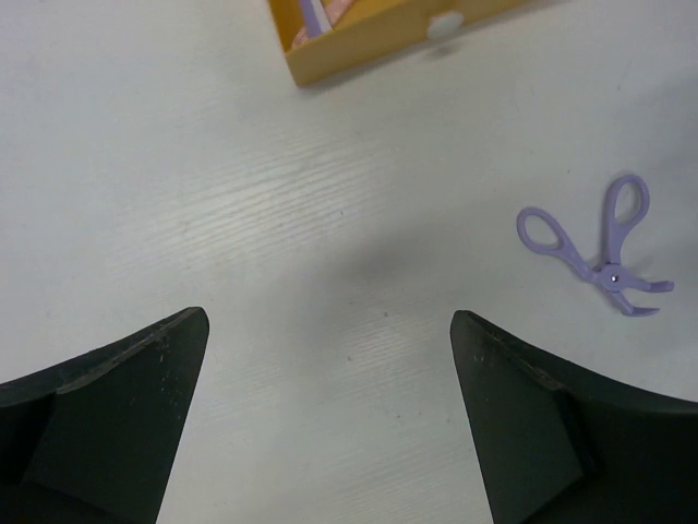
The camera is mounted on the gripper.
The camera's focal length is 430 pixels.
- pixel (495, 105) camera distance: 27.7 cm
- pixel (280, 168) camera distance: 27.9 cm
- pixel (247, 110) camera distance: 27.5 cm
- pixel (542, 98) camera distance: 27.7 cm
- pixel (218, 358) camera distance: 29.2 cm
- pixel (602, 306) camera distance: 29.1 cm
